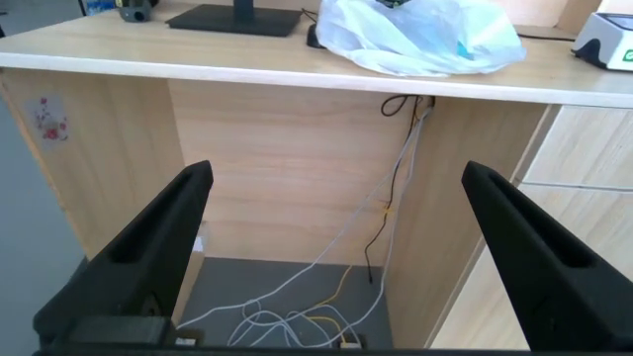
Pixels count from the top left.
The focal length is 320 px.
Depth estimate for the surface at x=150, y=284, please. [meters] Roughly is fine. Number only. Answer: 0.08
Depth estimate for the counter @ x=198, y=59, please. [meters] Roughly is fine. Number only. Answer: 0.42
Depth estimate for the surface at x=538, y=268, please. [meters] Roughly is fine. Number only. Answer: 0.09
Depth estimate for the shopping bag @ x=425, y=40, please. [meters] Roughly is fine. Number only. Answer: 0.35
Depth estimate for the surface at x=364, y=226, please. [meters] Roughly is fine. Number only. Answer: 1.16
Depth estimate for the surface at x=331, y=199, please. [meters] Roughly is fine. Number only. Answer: 1.10
